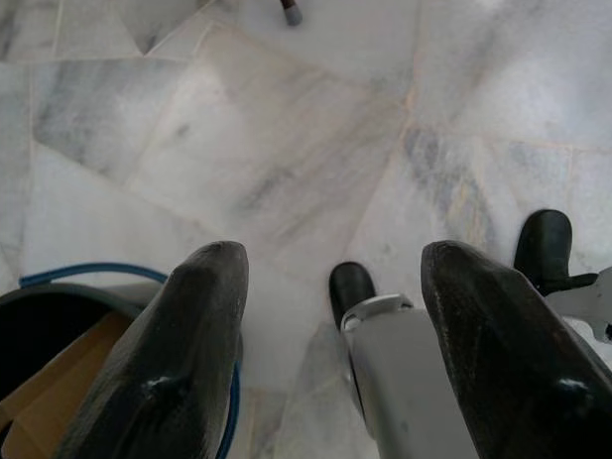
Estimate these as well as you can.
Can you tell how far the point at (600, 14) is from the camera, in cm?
Seen from the camera, the point at (600, 14) lies at a depth of 61.5 centimeters.
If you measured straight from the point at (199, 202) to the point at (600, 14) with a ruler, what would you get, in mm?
Straight-line distance, the point at (199, 202) to the point at (600, 14): 692 millimeters.
